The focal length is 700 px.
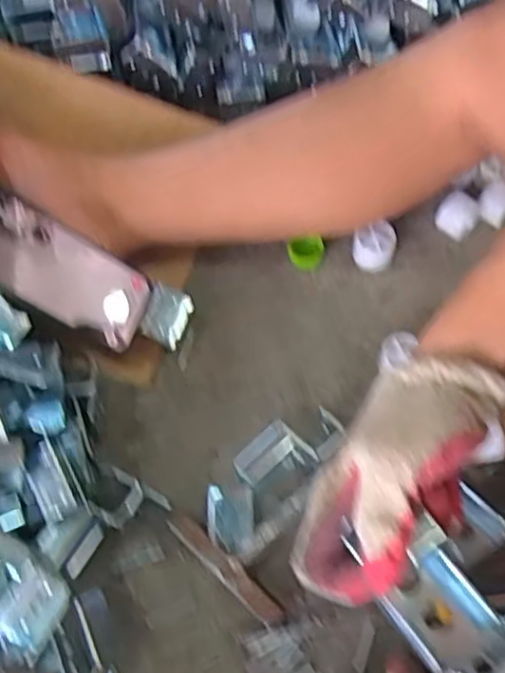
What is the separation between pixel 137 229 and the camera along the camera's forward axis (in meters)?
0.588

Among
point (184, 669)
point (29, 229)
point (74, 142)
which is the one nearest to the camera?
point (184, 669)

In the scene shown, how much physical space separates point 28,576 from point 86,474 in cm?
8.5

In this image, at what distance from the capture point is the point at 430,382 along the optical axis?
1.127 feet

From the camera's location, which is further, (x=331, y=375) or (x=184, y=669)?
(x=331, y=375)

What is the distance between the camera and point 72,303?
1.778 ft

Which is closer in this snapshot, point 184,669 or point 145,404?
point 184,669

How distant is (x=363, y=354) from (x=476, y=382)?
23.6 centimetres

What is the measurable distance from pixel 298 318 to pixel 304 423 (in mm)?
97

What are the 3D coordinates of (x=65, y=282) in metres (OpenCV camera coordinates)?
(-0.144, -0.039, 0.544)

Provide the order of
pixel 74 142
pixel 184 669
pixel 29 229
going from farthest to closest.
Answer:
1. pixel 74 142
2. pixel 29 229
3. pixel 184 669

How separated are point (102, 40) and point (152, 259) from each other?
0.191 metres

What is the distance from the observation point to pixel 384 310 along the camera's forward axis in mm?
605

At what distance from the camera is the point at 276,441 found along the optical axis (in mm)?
498

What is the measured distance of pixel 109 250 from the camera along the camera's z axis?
0.579 meters

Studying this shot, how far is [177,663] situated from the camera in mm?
462

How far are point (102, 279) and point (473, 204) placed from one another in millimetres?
328

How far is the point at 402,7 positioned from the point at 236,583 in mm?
488

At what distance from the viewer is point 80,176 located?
58.0 centimetres

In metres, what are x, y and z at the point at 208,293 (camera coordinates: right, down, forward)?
(-0.038, -0.035, 0.612)

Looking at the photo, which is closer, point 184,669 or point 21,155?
point 184,669

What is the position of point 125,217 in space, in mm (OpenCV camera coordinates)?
(-103, -94, 581)

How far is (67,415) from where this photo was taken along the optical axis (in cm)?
50.2
